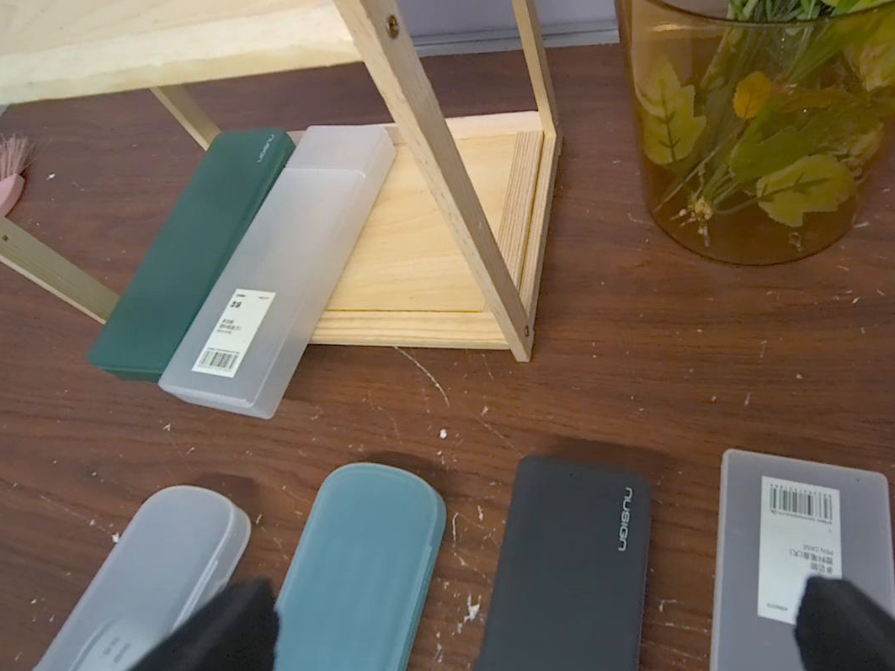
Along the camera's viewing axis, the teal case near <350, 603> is twelve inches out.
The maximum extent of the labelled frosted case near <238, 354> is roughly nine inches.
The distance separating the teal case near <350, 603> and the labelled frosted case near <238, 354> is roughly six inches.
